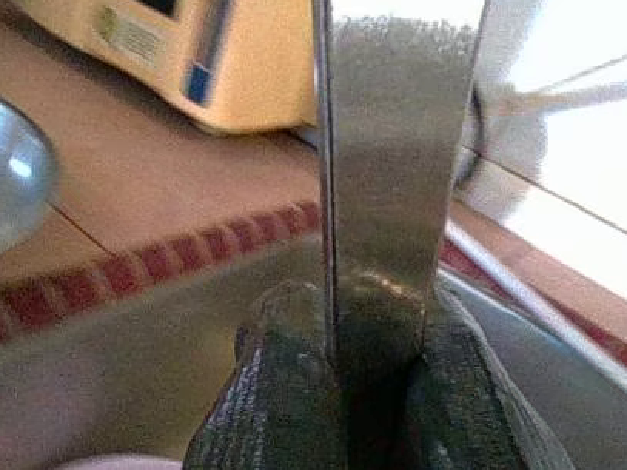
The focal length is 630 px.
Q1. Is the surface at (191, 308) more remote from the camera than the surface at (382, 430)?
A1. yes

Q2. Is the surface at (376, 430) more remote from the camera than the surface at (197, 312)?
A2. no

Q3. Work out how far the surface at (438, 150) is from the camera's viewpoint. Measure in inches.
A3. 2.4

Q4. Say how far the surface at (430, 413) is from the surface at (438, 150). Measure in inches.
A4. 1.1

Q5. If you measured straight from the surface at (376, 430) to the surface at (197, 312) with a ruler, what would you get in inches?
A5. 8.9

